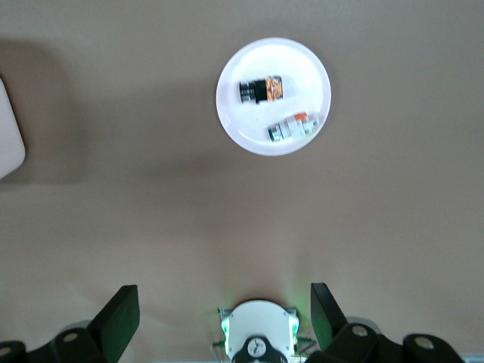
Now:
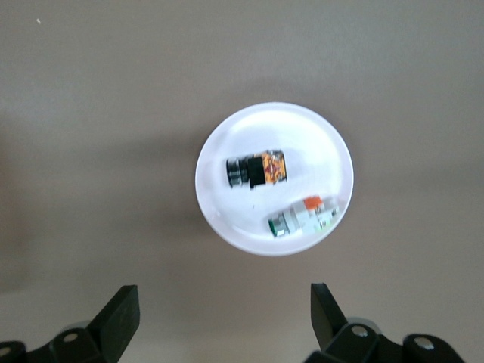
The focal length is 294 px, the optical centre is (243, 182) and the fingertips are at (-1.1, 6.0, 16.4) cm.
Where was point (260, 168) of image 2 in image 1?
[264, 88]
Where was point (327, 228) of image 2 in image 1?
[310, 135]
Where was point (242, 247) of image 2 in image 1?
[249, 149]
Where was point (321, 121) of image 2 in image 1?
[310, 54]
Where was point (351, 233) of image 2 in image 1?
[327, 141]
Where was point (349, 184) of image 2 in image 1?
[327, 103]
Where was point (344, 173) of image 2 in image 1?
[324, 95]
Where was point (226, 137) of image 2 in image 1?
[239, 64]
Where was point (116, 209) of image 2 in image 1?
[156, 119]
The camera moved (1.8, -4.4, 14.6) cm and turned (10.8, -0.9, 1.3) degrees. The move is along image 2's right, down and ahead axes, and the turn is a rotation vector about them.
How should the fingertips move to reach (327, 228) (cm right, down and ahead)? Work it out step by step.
In image 1: (310, 135)
Lens distortion: small
Corrected for the turn = (310, 135) rotated by (-10.8, 0.9, -1.3) degrees = (314, 189)
Disparity in y = 189 - 228 = -39 px
Pixels from centre = 189 - 182 = 7 px
Depth = (focal length · move down - pixels from centre · move ahead) / disparity = (294 · (-4.4) - 7 · 14.6) / (-39) = (-1293.6 - 102.2) / (-39) = -1395.8 / (-39) = 35.8 cm
Right of the camera = (x - centre x) · depth / focal length = (327 - 243) · 35.8 / 294 = 10.2 cm
Down from the camera = (y - centre y) · depth / focal length = (228 - 182) · 35.8 / 294 = 5.6 cm
Offset = (right, down, depth) - fingertips = (10.2, 5.6, 35.8) - (-1.1, 6.0, 16.4) = (11.3, -0.4, 19.4) cm
Between the fingers? no
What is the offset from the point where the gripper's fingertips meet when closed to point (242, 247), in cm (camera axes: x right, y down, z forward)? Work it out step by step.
In image 1: (249, 149)
Lens distortion: small
Corrected for the turn = (249, 149) rotated by (-10.8, 0.9, -1.3) degrees = (253, 204)
Disparity in y = 204 - 247 = -43 px
Pixels from centre = 204 - 182 = 22 px
Depth = (focal length · move down - pixels from centre · move ahead) / disparity = (294 · (-4.4) - 22 · 14.6) / (-43) = (-1293.6 - 321.2) / (-43) = -1614.8 / (-43) = 37.6 cm
Right of the camera = (x - centre x) · depth / focal length = (242 - 243) · 37.6 / 294 = -0.1 cm
Down from the camera = (y - centre y) · depth / focal length = (247 - 182) · 37.6 / 294 = 8.3 cm
Offset = (right, down, depth) - fingertips = (-0.1, 8.3, 37.6) - (-1.1, 6.0, 16.4) = (1.0, 2.3, 21.2) cm
Between the fingers? no
